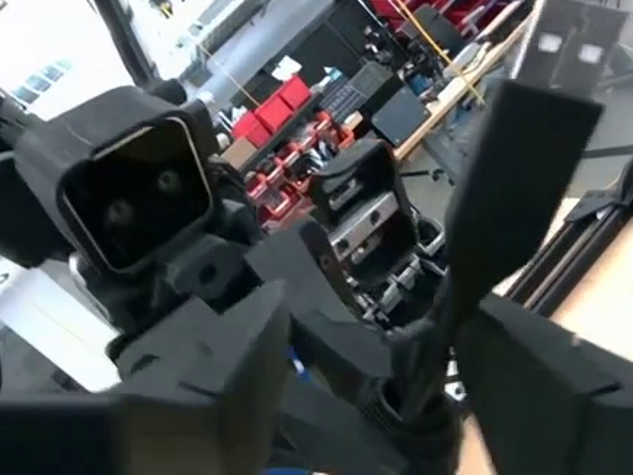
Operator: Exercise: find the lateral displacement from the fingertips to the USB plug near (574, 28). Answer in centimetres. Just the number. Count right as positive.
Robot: +2.6
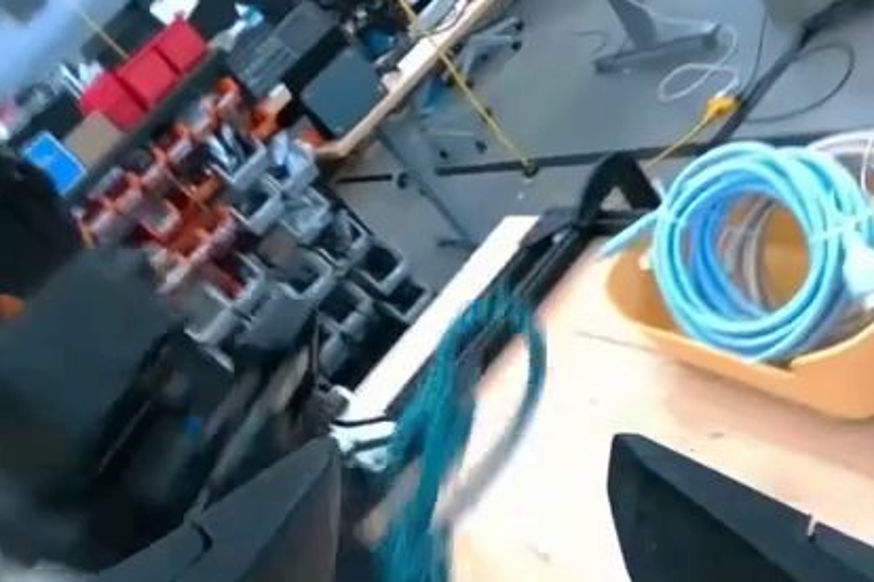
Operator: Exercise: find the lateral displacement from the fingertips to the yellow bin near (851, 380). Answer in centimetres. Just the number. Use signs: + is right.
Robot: +22.6
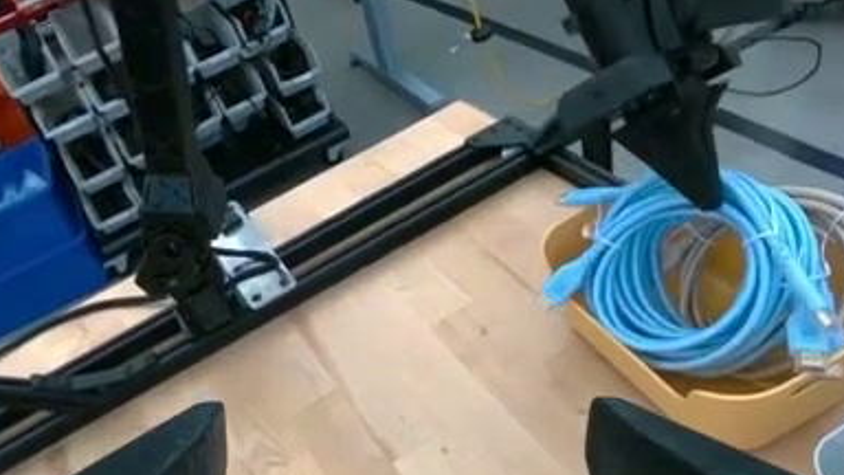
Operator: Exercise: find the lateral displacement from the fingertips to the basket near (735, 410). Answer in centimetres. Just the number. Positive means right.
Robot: +22.1
